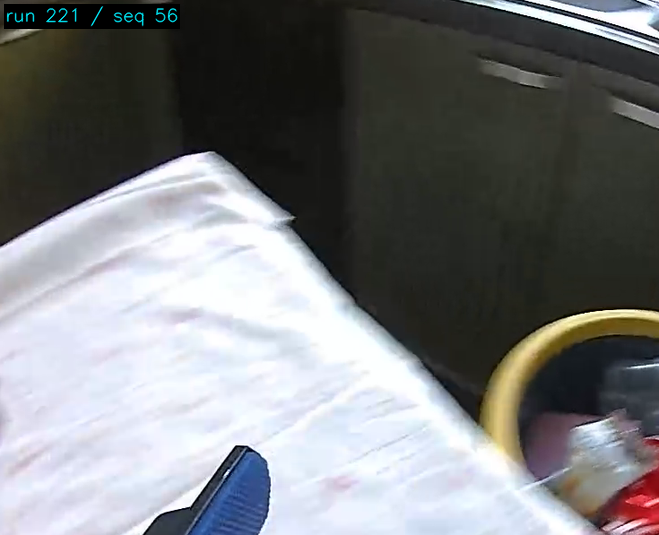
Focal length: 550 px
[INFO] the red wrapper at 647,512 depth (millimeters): 262
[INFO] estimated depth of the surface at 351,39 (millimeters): 835
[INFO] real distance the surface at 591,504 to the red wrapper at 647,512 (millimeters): 35
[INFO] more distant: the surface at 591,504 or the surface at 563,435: surface at 563,435
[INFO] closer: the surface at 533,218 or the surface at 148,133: surface at 533,218
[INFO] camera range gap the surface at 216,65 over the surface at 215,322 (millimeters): 821
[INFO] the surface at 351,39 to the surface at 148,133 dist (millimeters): 886
